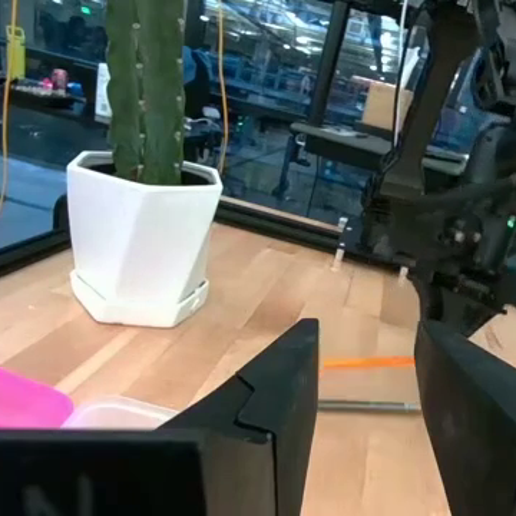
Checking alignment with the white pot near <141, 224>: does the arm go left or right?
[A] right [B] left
[B]
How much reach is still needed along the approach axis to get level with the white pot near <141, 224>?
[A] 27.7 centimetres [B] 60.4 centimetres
[A]
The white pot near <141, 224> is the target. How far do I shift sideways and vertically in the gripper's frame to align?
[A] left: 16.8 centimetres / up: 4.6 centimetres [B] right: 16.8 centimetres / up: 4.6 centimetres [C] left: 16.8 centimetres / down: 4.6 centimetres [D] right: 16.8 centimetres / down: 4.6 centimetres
[C]
